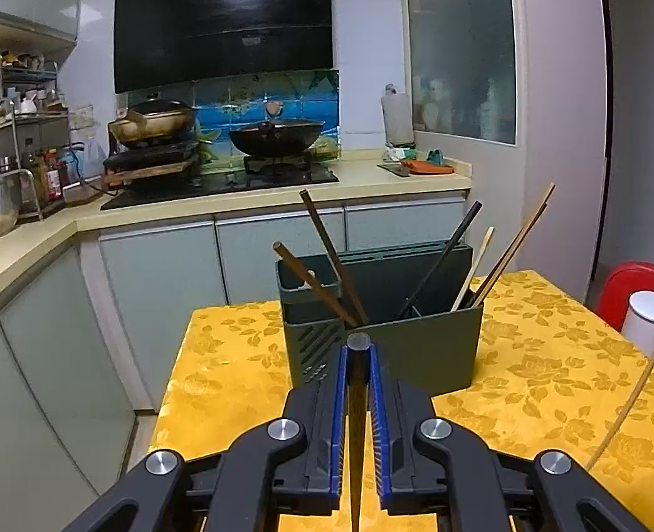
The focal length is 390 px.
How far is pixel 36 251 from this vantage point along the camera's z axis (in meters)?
0.734

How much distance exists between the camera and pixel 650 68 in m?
1.306

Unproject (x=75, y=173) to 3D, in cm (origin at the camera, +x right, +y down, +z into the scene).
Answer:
(-97.2, -34.7, 122.7)

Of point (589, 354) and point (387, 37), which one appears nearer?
point (589, 354)

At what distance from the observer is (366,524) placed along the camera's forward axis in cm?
27.5

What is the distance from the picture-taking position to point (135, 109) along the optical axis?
1.070 metres

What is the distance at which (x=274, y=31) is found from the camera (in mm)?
1232

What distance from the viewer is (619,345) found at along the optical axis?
44.6cm

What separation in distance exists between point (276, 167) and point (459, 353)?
1063 mm

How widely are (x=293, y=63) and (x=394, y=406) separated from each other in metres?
1.444

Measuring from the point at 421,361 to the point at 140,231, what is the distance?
0.899 meters

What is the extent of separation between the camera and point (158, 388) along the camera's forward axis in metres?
1.213

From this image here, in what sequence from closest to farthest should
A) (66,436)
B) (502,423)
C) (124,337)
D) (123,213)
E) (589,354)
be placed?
(502,423) < (589,354) < (66,436) < (123,213) < (124,337)

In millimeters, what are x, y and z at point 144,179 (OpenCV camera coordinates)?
(-661, -308, 1260)

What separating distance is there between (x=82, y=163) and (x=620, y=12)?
2813mm

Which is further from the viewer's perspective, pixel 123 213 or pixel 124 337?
pixel 124 337

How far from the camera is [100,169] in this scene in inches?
52.33

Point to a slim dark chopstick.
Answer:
(357,447)
